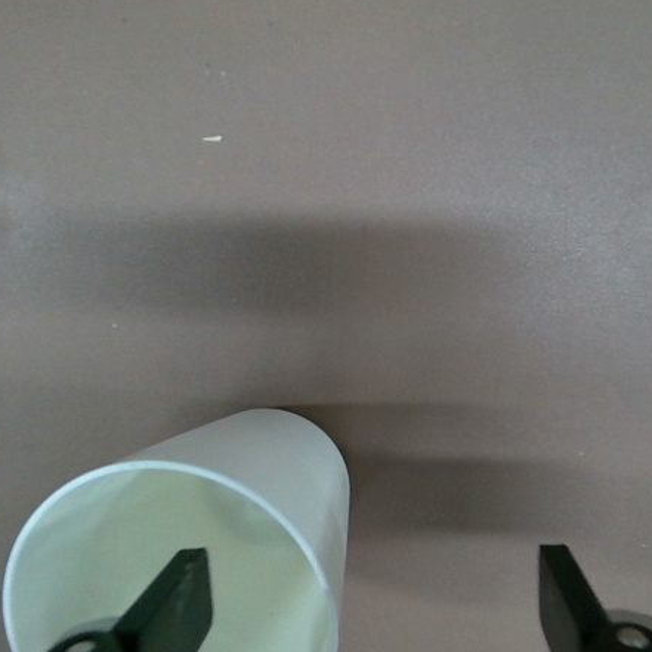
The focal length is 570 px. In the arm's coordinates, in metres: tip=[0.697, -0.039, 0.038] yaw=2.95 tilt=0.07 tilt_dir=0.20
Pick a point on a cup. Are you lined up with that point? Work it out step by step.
Cup: pixel (249, 487)
Where the gripper would land: (373, 557)
Error right in the picture: about -0.021 m
Error up in the picture: about 0.038 m
Picture right, in the arm's axes = (cos(yaw), sin(yaw)) = (cos(2.95), sin(2.95)) = (-0.982, 0.190)
Picture up, in the arm's axes = (-sin(yaw), cos(yaw)) = (-0.190, -0.982)
Move = error right * picture right + error up * picture up = -0.021 * (-0.982, 0.190) + 0.038 * (-0.190, -0.982) = (0.013, -0.041) m
New position = tip + move = (0.697, -0.039) + (0.013, -0.041) = (0.710, -0.080) m
Distance to move = sqrt(0.013^2 + (-0.041)^2) = 0.043 m
Lined up (within 0.02 m)? 0.043 >= 0.02, so no
